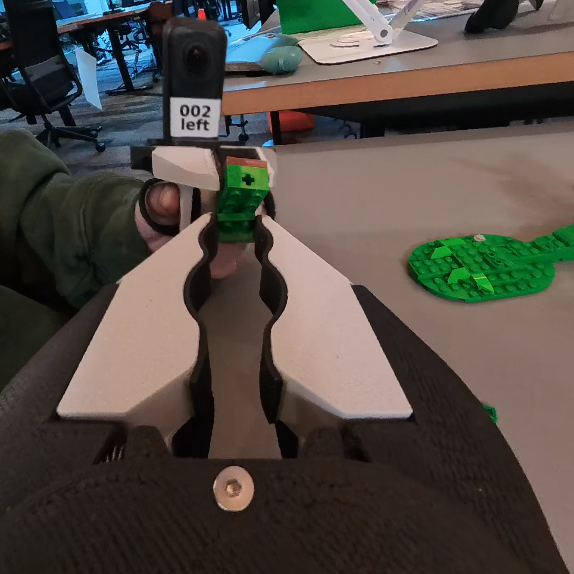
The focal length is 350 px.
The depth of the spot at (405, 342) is 8.5 centimetres.
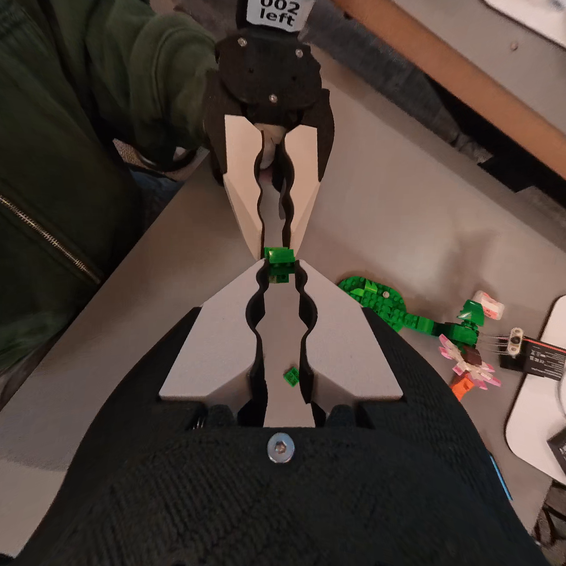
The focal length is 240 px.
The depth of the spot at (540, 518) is 31.7 centimetres.
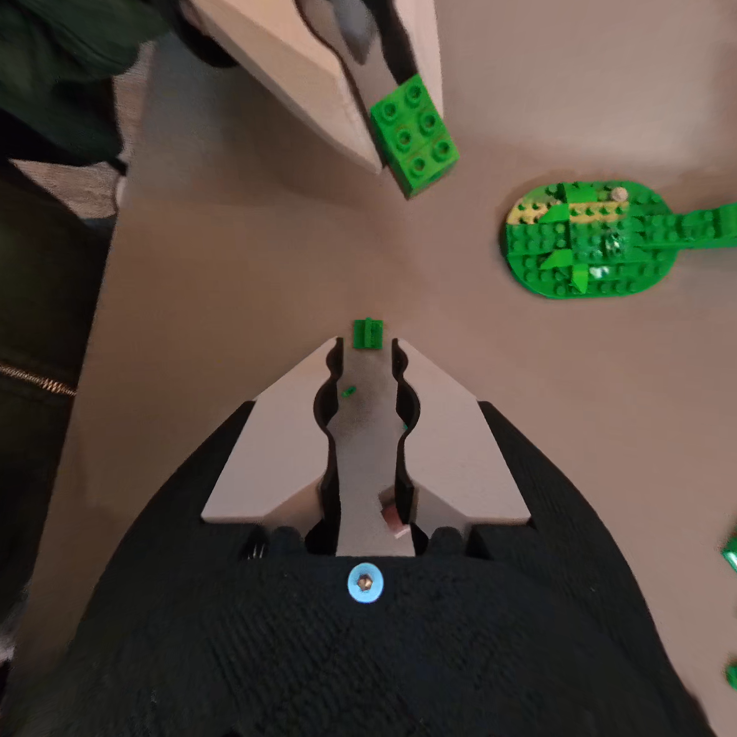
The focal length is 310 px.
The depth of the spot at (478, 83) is 17.7 centimetres.
